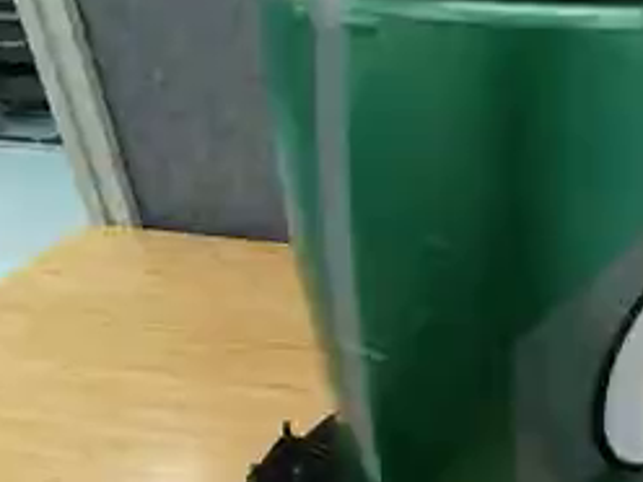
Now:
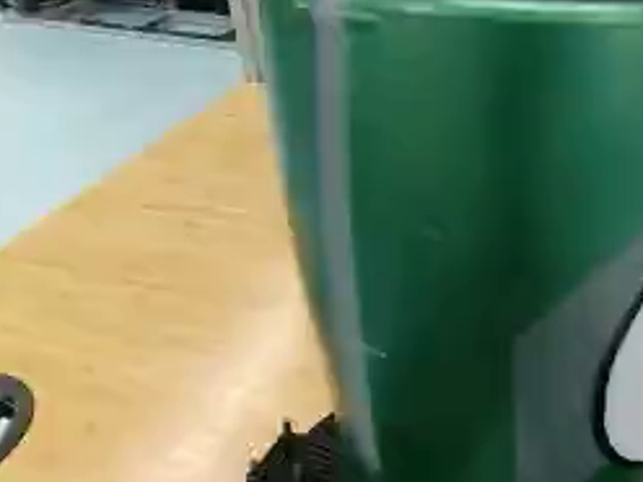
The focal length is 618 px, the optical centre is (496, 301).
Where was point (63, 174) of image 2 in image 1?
out of view
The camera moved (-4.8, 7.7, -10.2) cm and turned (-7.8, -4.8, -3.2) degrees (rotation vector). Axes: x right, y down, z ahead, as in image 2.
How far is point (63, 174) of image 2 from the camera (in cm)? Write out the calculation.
Same point in image 1: out of view, so can't triangulate
Estimated depth ≈ 183.5 cm
